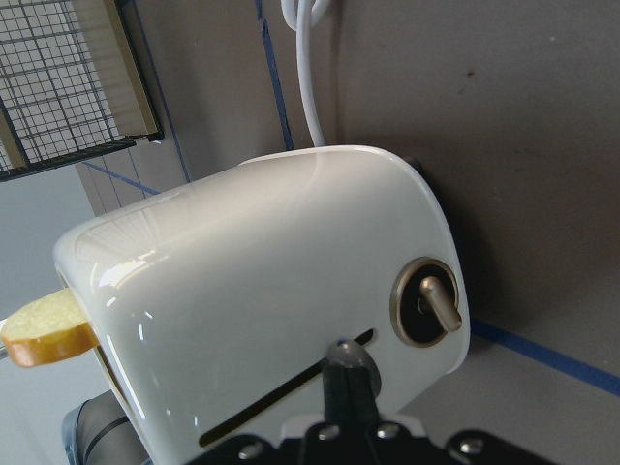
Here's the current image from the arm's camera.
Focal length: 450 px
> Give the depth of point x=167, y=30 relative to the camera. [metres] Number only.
0.417
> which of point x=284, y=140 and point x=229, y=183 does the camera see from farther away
point x=284, y=140
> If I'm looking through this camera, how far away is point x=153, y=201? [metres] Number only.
0.246
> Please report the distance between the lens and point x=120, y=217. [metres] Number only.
0.229
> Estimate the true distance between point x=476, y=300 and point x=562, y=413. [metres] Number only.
0.065
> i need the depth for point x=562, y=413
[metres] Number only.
0.215
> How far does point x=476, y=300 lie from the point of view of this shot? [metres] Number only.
0.233
